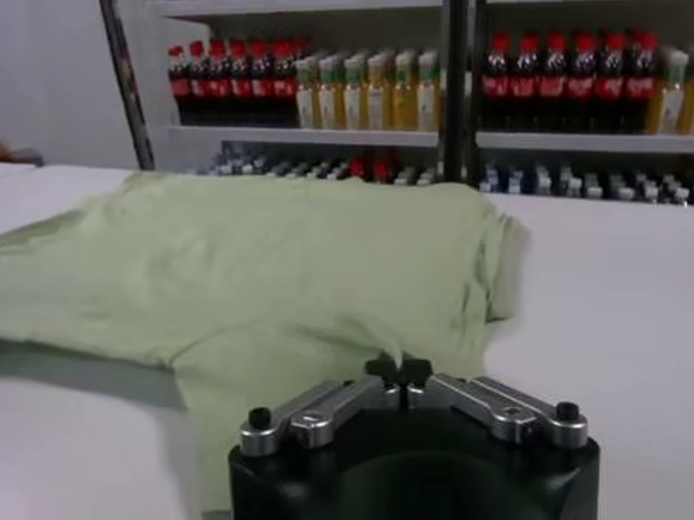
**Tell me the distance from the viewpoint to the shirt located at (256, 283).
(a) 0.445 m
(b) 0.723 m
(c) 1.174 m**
(a)

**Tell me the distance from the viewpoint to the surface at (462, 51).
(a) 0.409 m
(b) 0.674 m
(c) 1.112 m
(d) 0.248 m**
(c)

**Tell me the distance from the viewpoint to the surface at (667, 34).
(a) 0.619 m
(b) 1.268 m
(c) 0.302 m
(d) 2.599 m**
(b)

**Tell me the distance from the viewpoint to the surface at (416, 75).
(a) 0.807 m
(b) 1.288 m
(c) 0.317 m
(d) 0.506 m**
(b)

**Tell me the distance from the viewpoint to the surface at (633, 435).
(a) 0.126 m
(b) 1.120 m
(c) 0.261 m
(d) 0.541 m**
(c)

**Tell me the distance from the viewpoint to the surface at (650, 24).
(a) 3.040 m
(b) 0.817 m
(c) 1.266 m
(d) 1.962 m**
(c)

